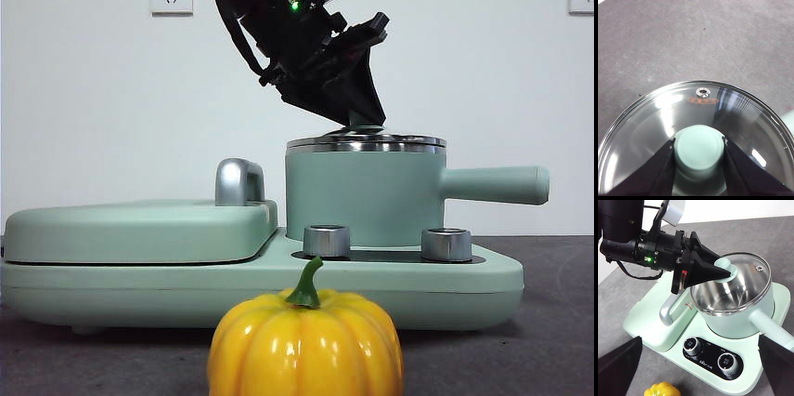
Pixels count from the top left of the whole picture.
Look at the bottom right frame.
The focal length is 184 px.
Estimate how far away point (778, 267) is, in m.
0.52
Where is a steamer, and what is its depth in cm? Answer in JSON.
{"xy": [737, 318], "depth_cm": 31.2}
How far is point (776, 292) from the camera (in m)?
0.40
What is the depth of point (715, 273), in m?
0.31
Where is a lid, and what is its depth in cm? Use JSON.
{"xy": [750, 269], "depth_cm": 35.0}
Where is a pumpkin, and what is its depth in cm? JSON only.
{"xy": [662, 390], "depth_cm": 35.6}
